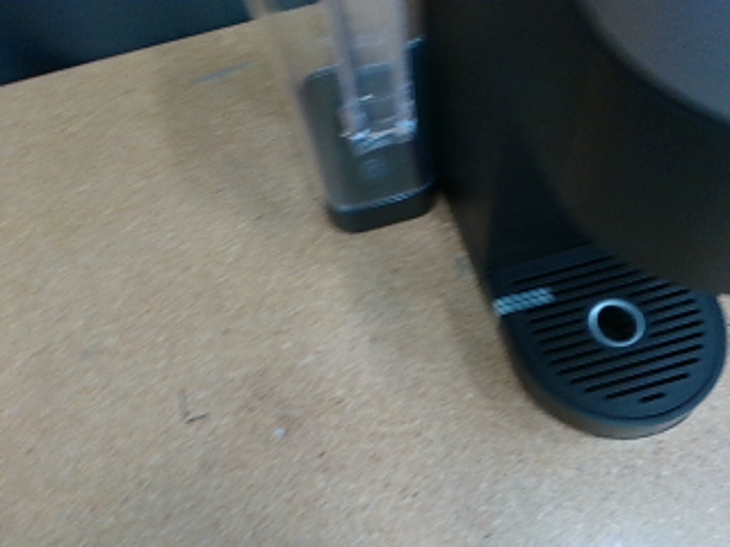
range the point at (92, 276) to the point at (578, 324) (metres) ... 0.311
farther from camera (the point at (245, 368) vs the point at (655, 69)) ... point at (245, 368)
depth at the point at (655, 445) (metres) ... 0.387
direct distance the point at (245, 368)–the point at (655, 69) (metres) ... 0.324
